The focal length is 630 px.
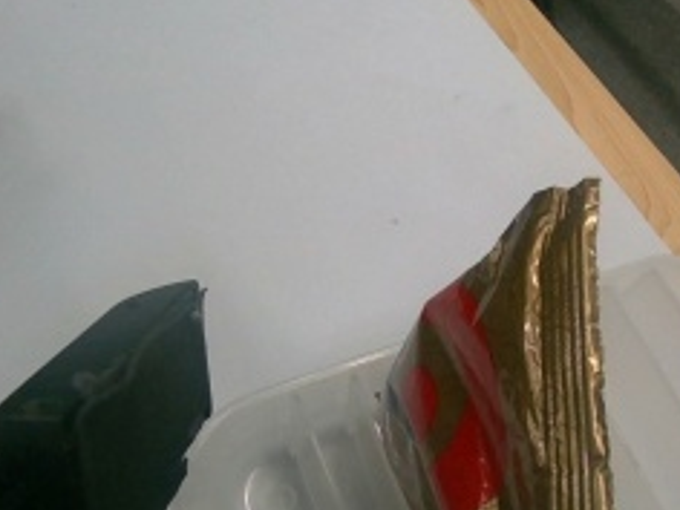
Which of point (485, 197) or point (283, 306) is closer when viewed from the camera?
point (283, 306)

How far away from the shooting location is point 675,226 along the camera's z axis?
0.351 meters

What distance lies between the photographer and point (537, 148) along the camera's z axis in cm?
35.6

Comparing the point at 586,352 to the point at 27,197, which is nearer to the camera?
the point at 586,352

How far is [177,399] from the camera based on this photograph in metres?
0.085

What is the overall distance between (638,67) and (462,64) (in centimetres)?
116.8

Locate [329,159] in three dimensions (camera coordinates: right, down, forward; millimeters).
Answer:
(-4, -51, 344)

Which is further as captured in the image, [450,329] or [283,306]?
[283,306]

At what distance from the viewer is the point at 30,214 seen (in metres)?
0.317

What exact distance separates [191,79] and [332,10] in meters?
0.104

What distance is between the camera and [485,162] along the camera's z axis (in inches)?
13.70

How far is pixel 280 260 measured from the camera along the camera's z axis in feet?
1.017

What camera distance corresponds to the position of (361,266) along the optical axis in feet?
1.018

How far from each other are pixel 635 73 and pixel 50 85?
131.2 cm

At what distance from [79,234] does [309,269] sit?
11.1 cm

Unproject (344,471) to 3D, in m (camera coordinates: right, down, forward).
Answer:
(0.002, 0.090, 0.258)

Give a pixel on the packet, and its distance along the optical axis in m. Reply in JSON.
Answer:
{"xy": [517, 425], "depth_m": 0.088}

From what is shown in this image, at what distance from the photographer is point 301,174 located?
1.107ft
